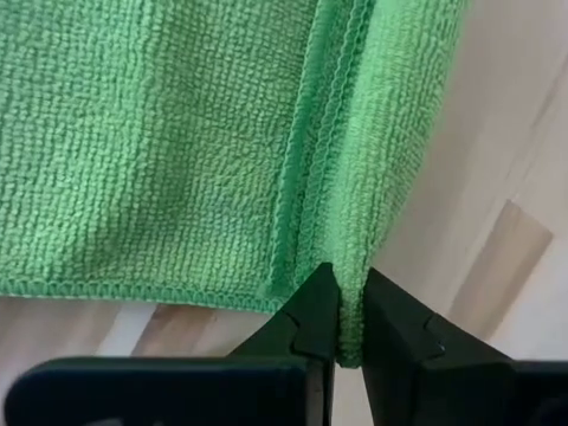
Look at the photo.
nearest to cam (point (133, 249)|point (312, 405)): Point (312, 405)
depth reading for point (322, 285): 8.8 cm
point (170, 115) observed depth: 10.1 cm
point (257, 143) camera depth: 11.0 cm
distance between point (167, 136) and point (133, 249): 3.1 cm
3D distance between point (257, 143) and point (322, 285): 4.6 cm
